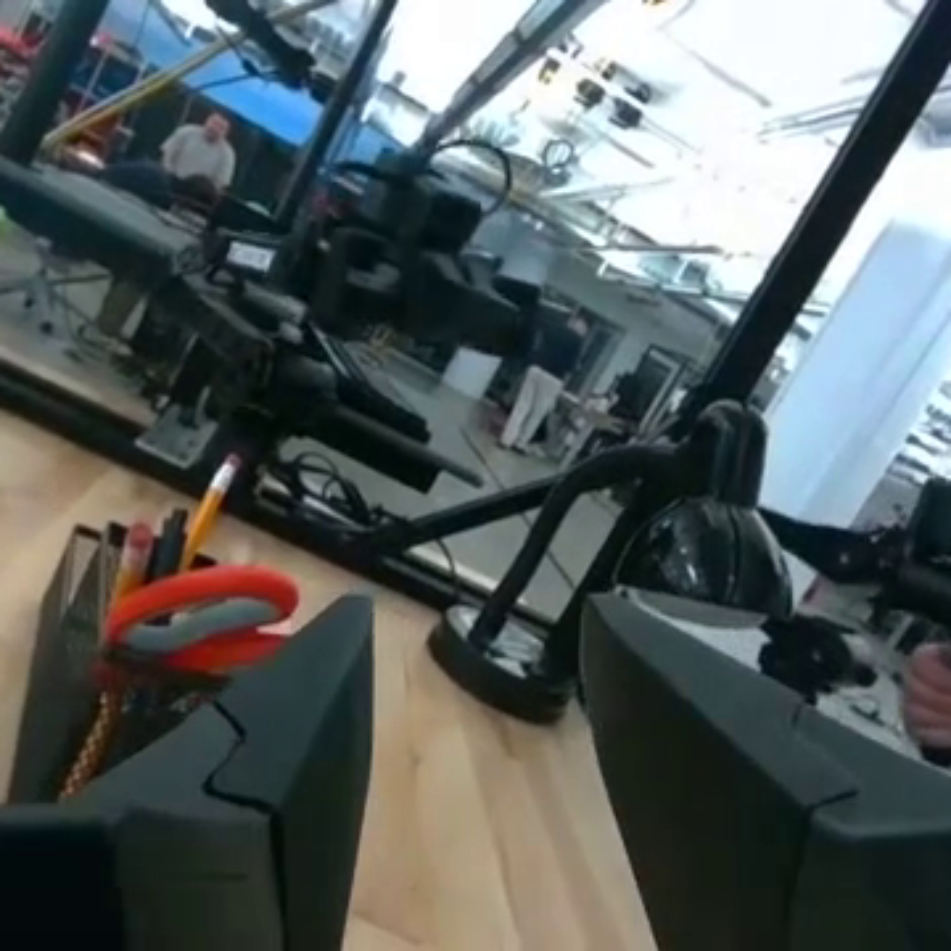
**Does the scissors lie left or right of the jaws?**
left

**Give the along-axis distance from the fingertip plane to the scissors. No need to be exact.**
16 cm

